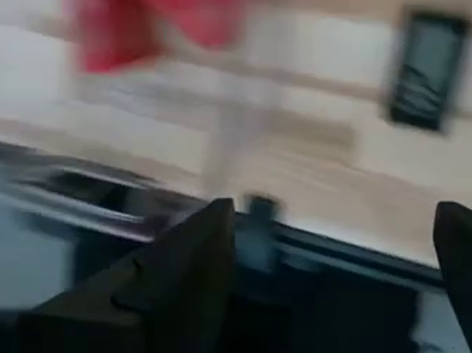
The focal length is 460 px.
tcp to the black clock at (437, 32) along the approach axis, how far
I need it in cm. approximately 14.3 centimeters
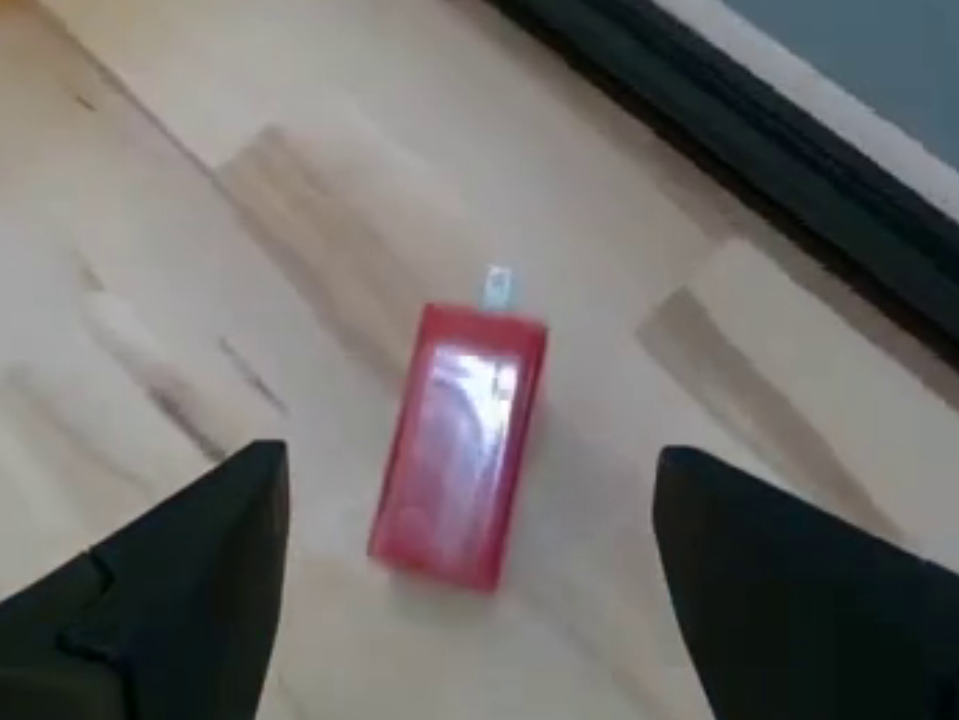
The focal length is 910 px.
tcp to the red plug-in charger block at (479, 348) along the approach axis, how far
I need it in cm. approximately 8.2 centimeters
